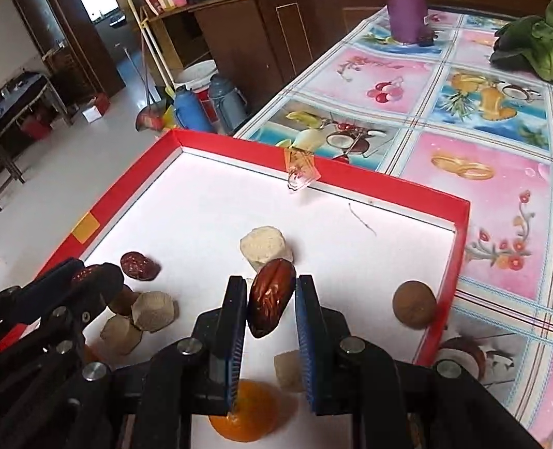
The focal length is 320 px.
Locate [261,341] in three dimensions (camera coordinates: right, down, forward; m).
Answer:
(-0.008, 0.066, 0.170)

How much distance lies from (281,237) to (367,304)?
2.47 inches

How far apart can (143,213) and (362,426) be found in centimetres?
24.9

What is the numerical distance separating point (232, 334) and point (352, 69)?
360 mm

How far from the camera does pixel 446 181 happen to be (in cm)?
21.4

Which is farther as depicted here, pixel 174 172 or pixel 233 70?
pixel 233 70

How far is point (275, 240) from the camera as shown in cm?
17.9

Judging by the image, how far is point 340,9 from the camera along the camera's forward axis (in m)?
1.109

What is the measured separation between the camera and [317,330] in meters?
0.089

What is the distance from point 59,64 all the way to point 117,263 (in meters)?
4.192

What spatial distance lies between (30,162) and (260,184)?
3540 mm

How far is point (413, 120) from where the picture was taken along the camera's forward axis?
267 millimetres

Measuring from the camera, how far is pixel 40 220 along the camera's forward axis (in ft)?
5.844

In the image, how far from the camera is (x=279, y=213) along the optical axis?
227 mm

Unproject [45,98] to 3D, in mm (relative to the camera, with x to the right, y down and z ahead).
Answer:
(-2784, -1461, 2857)

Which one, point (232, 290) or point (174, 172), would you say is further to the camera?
point (174, 172)

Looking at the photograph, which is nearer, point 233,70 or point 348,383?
point 348,383

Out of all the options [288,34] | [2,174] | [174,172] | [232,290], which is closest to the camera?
[232,290]

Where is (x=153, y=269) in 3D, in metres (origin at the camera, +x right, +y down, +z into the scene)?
(-0.086, 0.033, 0.211)

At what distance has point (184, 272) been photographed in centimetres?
21.1

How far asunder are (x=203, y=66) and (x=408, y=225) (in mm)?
1895

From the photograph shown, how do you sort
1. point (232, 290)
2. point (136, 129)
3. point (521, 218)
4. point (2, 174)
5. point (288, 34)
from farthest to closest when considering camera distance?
point (2, 174) > point (136, 129) > point (288, 34) > point (521, 218) > point (232, 290)

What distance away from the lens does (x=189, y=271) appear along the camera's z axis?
0.211 m
